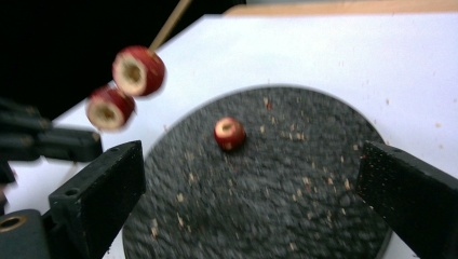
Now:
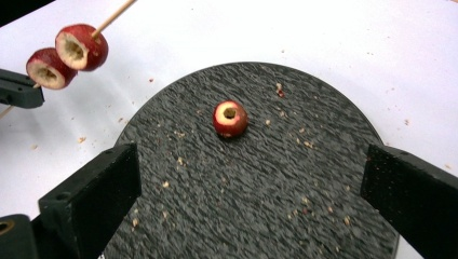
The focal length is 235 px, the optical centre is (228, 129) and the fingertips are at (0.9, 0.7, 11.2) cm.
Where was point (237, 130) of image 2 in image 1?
[235, 140]
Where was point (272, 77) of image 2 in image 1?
[260, 96]
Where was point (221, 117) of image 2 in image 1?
[220, 131]
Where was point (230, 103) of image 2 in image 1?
[227, 119]
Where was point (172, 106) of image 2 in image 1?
[181, 137]
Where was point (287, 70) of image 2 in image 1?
[271, 89]
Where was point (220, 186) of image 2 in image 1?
[229, 190]
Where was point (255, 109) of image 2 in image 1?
[250, 123]
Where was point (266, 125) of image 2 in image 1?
[261, 134]
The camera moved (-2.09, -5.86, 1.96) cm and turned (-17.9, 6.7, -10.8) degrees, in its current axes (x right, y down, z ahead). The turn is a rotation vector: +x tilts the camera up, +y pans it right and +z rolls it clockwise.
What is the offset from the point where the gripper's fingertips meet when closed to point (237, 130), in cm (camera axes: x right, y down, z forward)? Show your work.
In image 1: (235, 140)
Lens distortion: small
With the camera's turn undone = (235, 140) rotated by (17.9, -6.7, 10.8) degrees = (212, 64)
Parallax in y = 64 − 130 = -66 px
Pixels from centre = 64 − 129 = -65 px
Depth = (focal length × move down − pixels from centre × move ahead) / parallax = (235 × (-5.86) − (-65) × 1.96) / (-66) = (-1377.1 − (-127.4)) / (-66) = -1249.7 / (-66) = 18.9 cm
Right of the camera = (x − centre x) × depth / focal length = (237 − 228) × 18.9 / 235 = 0.7 cm
Down from the camera = (y − centre y) × depth / focal length = (130 − 129) × 18.9 / 235 = 0.1 cm
Offset = (right, down, depth) − fingertips = (0.7, 0.1, 18.9) − (0.9, 0.7, 11.2) = (-0.2, -0.6, 7.7) cm
Would closing now pinch that exact spot? no
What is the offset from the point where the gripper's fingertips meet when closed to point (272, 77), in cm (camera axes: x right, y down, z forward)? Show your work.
In image 1: (260, 96)
Lens distortion: small
With the camera's turn undone = (260, 96) rotated by (17.9, -6.7, 10.8) degrees = (247, 21)
Parallax in y = 21 − 77 = -56 px
Pixels from centre = 21 − 129 = -108 px
Depth = (focal length × move down − pixels from centre × move ahead) / parallax = (235 × (-5.86) − (-108) × 1.96) / (-56) = (-1377.1 − (-211.68)) / (-56) = -1165.42 / (-56) = 20.8 cm
Right of the camera = (x − centre x) × depth / focal length = (272 − 228) × 20.8 / 235 = 3.9 cm
Down from the camera = (y − centre y) × depth / focal length = (77 − 129) × 20.8 / 235 = -4.6 cm
Offset = (right, down, depth) − fingertips = (3.9, -4.6, 20.8) − (0.9, 0.7, 11.2) = (3.0, -5.3, 9.6) cm
Would closing now pinch that exact spot? no
